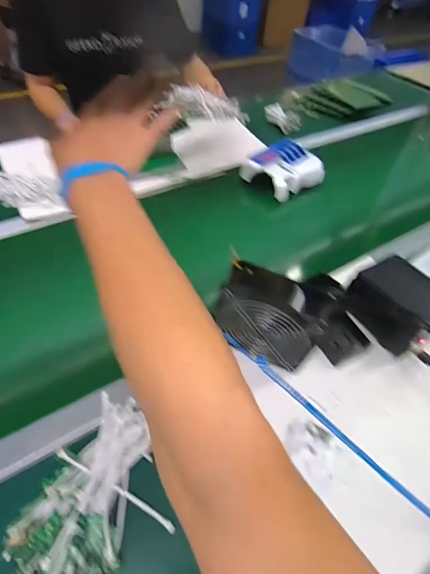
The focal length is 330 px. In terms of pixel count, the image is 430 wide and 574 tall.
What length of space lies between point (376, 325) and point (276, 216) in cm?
35.0

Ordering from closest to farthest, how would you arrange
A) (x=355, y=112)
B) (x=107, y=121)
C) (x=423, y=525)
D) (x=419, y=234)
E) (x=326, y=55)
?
1. (x=107, y=121)
2. (x=423, y=525)
3. (x=419, y=234)
4. (x=355, y=112)
5. (x=326, y=55)

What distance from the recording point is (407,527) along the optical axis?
1.266 ft

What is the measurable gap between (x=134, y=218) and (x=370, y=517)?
435 mm

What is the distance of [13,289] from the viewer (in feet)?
2.557

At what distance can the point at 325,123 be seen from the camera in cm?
107.8

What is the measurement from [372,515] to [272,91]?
2163 millimetres

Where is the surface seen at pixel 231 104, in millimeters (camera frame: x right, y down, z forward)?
(38, -420, 765)

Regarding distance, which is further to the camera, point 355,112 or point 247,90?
point 247,90

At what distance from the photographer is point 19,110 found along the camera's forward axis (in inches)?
57.02

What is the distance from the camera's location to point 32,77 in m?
0.959

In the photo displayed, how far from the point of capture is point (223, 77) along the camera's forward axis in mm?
1978

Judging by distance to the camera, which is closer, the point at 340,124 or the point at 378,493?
the point at 378,493

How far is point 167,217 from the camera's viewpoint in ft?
2.456

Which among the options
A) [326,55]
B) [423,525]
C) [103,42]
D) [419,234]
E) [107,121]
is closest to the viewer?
[107,121]

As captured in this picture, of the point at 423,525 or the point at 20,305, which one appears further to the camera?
the point at 20,305

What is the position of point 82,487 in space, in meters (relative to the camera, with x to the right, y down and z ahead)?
(-0.150, 0.227, 0.379)

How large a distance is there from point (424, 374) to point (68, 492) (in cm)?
52.6

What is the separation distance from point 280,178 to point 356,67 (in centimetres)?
153.6

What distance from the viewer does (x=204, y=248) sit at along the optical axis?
78.4 centimetres

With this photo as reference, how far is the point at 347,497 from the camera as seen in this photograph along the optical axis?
418mm

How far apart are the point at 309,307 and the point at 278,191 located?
1.287 ft

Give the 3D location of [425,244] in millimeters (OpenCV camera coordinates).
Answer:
(460, -94, 731)
